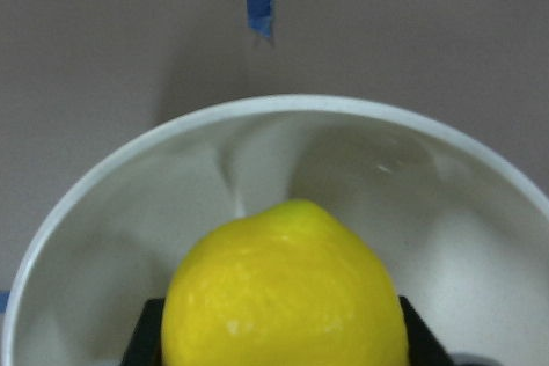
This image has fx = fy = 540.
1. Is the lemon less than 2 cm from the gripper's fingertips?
No
